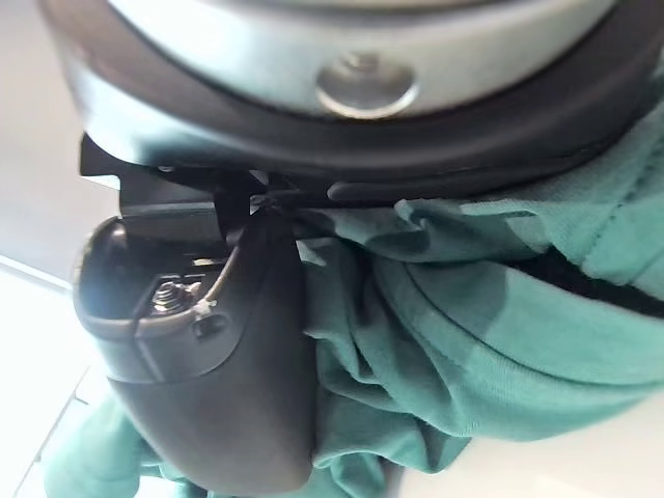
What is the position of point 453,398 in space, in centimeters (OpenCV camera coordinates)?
(2.6, 3.3, 7.3)

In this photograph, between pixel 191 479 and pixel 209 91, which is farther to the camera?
pixel 191 479

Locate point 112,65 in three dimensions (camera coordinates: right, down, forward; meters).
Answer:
(-0.033, -0.027, 0.045)

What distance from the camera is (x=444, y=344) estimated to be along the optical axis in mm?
70

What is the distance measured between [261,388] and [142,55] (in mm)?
63

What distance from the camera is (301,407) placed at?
0.082m

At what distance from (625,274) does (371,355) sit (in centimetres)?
5.2

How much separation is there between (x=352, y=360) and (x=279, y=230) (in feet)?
0.122

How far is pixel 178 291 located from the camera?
58 mm

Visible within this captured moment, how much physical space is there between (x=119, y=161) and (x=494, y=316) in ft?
0.268

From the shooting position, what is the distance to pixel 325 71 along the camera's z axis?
0.045 metres

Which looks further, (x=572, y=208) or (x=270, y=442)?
(x=270, y=442)

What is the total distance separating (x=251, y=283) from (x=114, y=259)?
27mm

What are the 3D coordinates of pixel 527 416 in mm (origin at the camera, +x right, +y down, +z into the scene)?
(40, 35, 67)

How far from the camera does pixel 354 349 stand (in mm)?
79

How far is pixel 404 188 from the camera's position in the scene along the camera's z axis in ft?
0.203

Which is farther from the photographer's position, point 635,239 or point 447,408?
point 447,408

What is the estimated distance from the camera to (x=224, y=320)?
0.188 feet

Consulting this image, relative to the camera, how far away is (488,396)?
0.069 meters

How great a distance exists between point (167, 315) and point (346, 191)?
4.0cm

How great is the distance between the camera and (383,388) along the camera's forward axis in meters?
0.083
